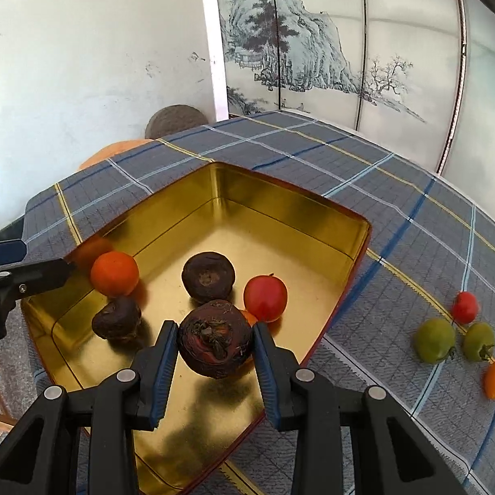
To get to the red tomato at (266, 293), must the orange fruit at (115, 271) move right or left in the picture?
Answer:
right
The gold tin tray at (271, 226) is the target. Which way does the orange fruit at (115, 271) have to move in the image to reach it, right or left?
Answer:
right
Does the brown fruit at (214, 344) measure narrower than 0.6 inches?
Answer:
no
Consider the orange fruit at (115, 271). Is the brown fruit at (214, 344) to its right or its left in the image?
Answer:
right
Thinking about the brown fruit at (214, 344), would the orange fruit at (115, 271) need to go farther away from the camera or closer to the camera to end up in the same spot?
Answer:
closer
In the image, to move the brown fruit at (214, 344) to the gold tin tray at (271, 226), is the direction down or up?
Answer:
up
